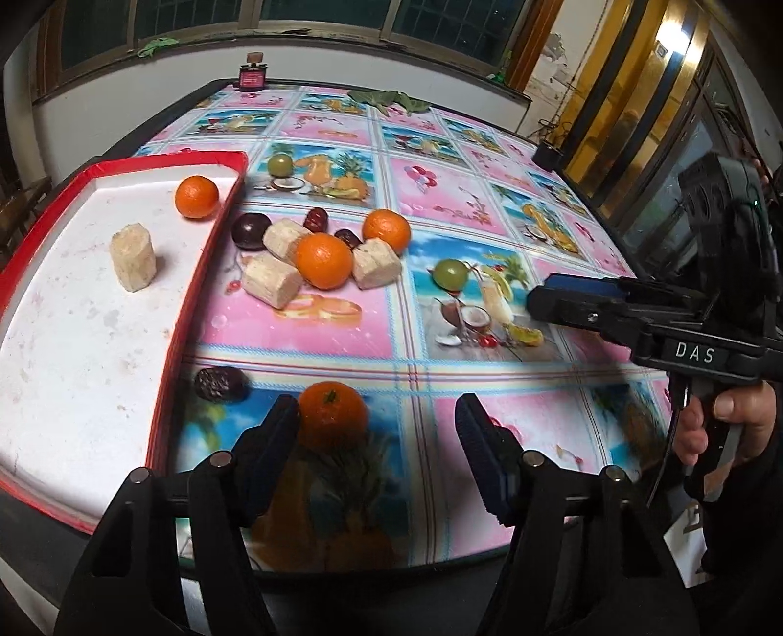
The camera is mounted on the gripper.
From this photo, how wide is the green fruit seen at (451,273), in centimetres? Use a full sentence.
To grasp the green fruit seen at (451,273), the gripper must open about 2.5 cm.
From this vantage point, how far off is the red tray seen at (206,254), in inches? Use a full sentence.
In camera coordinates, the red tray seen at (206,254) has a depth of 6.0 in.
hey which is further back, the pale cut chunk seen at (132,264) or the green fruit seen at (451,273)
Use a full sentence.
Looking at the pale cut chunk seen at (132,264) and the green fruit seen at (451,273), the one further back is the green fruit.
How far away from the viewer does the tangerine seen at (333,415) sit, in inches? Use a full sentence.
The camera sees the tangerine seen at (333,415) at a depth of 4.8 in.
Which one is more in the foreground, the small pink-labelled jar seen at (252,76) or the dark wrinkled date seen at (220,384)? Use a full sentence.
Of the two, the small pink-labelled jar seen at (252,76) and the dark wrinkled date seen at (220,384), the one nearest the camera is the dark wrinkled date.
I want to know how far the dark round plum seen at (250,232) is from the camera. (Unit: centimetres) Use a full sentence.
The range from the camera to the dark round plum seen at (250,232) is 18.7 cm.
